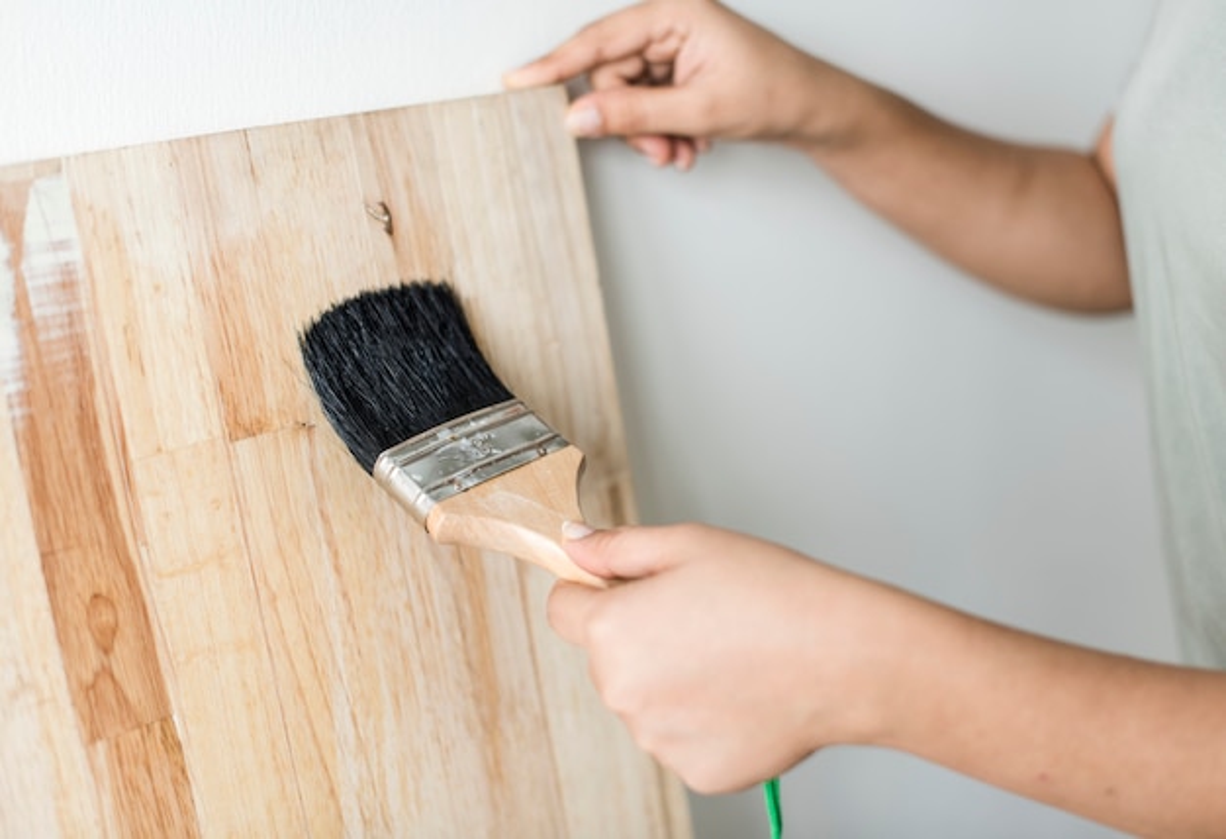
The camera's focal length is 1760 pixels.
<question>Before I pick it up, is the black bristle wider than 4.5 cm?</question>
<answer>yes</answer>
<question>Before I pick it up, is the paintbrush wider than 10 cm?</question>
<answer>no</answer>
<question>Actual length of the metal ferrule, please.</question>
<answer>Around 6.1 cm, longest side.</answer>
